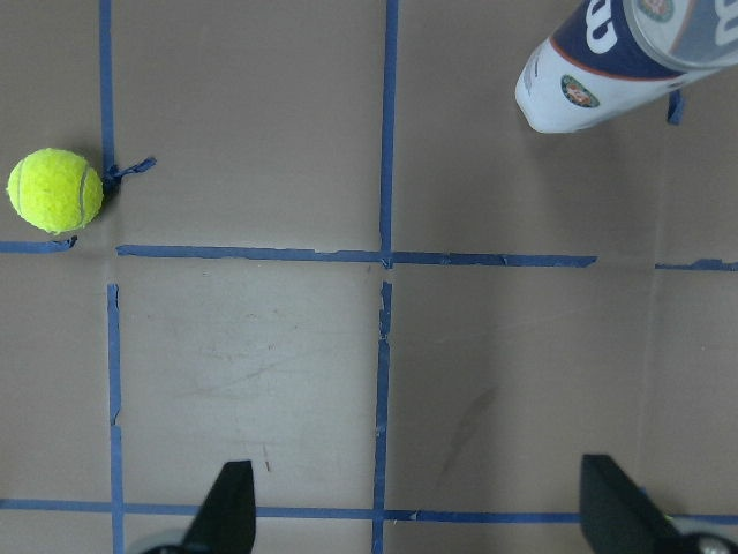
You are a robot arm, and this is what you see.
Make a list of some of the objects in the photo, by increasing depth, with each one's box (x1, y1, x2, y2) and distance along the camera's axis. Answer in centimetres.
white and blue canister: [515, 0, 738, 133], 28.6 cm
yellow tennis ball: [7, 149, 104, 234], 40.5 cm

